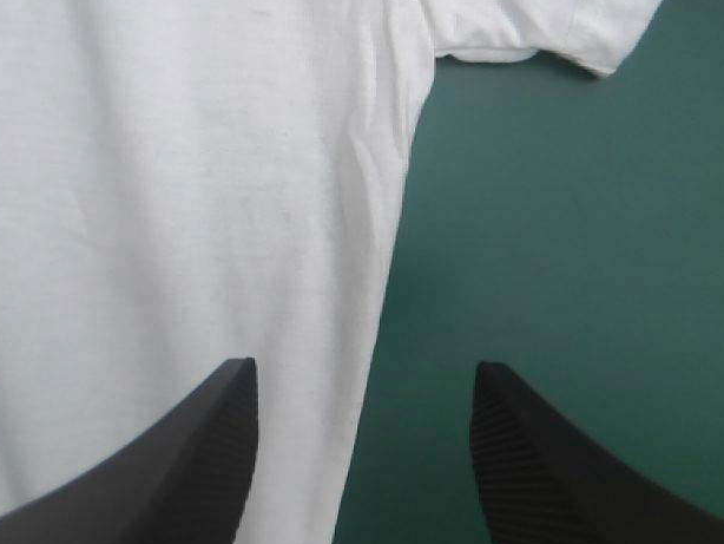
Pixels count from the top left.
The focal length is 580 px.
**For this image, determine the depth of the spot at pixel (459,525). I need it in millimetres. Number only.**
216

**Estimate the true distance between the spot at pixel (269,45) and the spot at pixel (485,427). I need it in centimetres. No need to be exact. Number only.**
14

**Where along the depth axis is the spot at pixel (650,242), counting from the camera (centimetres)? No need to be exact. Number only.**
21

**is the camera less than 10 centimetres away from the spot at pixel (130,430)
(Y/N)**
N

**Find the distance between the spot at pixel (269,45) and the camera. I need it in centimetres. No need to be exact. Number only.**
18

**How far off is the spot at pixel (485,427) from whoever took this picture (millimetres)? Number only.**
113

